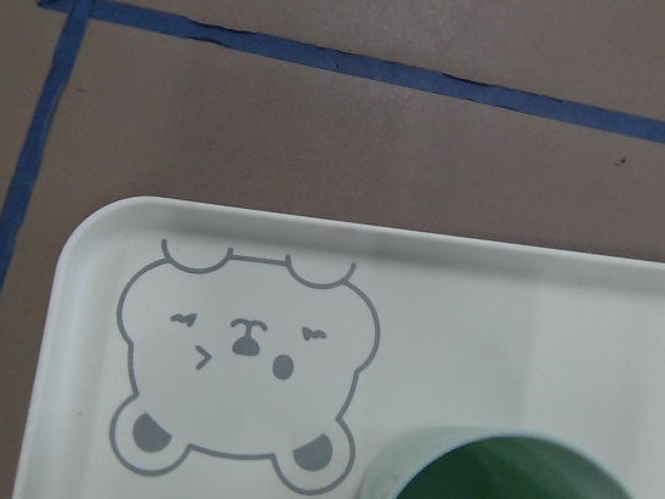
Question: From the camera, how far is the surface at (438, 324) in centimetres?
Answer: 22.4 centimetres.

Question: Tell me the distance from the viewpoint to the surface at (448, 257). Answer in centimetres.
Answer: 22.8 centimetres.

Question: i need the depth for the surface at (336, 495)
Answer in centimetres.
Answer: 21.1 centimetres.

Question: Find the distance between the surface at (248, 40) and the camera. Answer in centimetres.
Answer: 24.2 centimetres.

Question: Tell me the distance from the viewpoint to the surface at (13, 498). Answer in centimetres.
Answer: 19.6 centimetres.

Question: Work out how far the surface at (81, 283) is from the camera's viewpoint. Answer in centimetres.
Answer: 21.4 centimetres.

Question: The surface at (178, 492) is how far from the camera in centimetres?
Answer: 20.8 centimetres.

